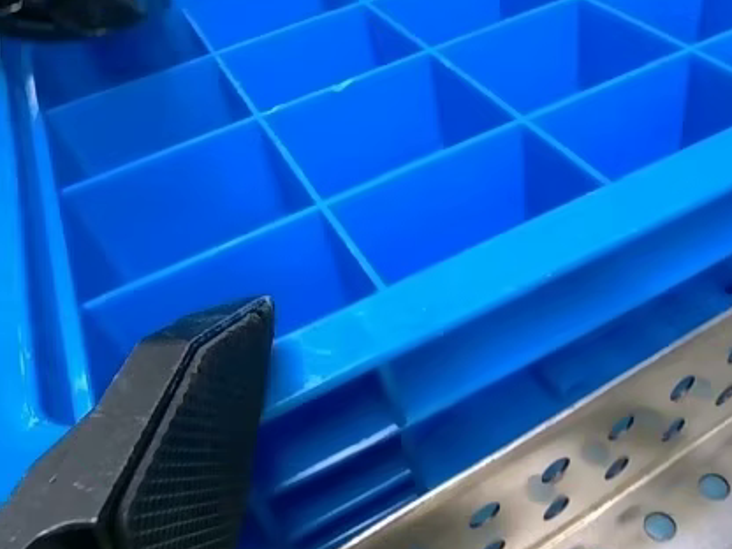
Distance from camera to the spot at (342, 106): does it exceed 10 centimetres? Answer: Yes.
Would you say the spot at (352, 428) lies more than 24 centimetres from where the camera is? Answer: No.
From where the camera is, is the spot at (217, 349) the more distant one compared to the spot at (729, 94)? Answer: No.
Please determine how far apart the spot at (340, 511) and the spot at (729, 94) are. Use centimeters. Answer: 13.1
